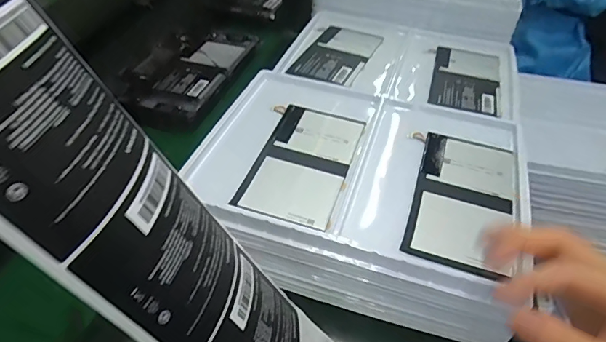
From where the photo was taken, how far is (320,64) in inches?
25.26

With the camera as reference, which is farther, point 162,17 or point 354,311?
point 162,17

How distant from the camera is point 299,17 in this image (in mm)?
787

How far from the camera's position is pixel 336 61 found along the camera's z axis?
0.631 m

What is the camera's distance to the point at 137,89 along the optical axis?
2.123 ft

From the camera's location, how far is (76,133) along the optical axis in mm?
175

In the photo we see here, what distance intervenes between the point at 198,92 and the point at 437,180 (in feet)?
1.199

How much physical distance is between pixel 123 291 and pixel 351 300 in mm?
264

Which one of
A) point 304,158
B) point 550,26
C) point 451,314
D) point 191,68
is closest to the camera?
point 451,314

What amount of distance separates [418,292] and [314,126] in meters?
0.212

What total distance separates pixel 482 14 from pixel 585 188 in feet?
1.000

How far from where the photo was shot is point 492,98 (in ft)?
1.951

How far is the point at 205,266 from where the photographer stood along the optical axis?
8.84 inches

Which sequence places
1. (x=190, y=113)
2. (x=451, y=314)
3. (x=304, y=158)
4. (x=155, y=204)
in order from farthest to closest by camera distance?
(x=190, y=113) → (x=304, y=158) → (x=451, y=314) → (x=155, y=204)

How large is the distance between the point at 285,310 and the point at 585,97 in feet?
2.502

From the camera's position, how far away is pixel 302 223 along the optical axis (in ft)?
1.318

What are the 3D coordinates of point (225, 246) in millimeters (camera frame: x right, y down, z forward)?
(-43, 42, 250)

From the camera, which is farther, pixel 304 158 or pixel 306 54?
pixel 306 54

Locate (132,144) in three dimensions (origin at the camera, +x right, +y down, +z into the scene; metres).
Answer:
(-0.077, -0.012, 0.204)

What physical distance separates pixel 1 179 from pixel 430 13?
685 millimetres

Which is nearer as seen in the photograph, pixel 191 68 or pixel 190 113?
pixel 190 113

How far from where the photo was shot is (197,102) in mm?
630

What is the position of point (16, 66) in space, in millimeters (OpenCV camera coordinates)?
(-101, -37, 158)
